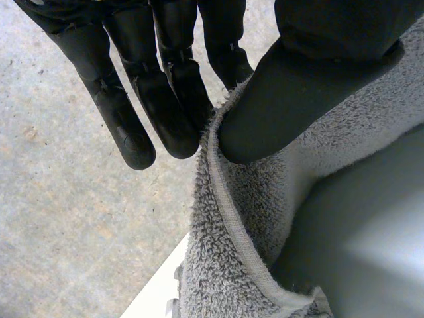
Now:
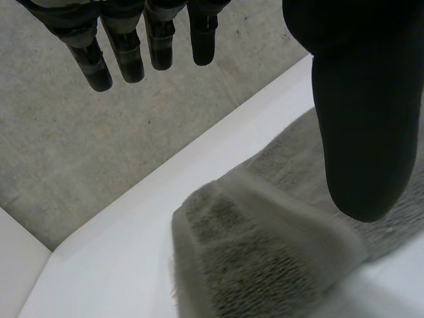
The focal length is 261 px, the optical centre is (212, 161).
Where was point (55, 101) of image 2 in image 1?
[60, 214]
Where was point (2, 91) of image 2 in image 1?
[11, 218]
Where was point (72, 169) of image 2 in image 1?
[87, 276]
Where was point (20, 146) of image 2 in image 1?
[33, 267]
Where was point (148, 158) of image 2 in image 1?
[160, 245]
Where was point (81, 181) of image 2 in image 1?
[97, 286]
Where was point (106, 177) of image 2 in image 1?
[122, 276]
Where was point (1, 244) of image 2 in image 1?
out of view
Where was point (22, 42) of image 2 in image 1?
[23, 168]
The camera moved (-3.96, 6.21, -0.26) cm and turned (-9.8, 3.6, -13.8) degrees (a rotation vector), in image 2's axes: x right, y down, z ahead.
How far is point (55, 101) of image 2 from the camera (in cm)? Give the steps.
Match in image 1: (60, 214)
Lens distortion: small
Without the rotation = (60, 214) rotated by (9.8, -3.6, 13.8) degrees = (35, 130)
Disparity in y = 130 - 101 = 29 px
Pixels from centre = 130 - 161 = -31 px
Depth = (focal length · move down - pixels from centre · move ahead) / disparity = (261 · 6.21 - (-31) · (-0.26)) / 29 = (1620.81 - 8.06) / 29 = 1612.75 / 29 = 55.6 cm
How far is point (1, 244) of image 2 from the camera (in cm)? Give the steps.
Match in image 1: out of view, so can't triangulate
Depth by eye ≈ 48.3 cm
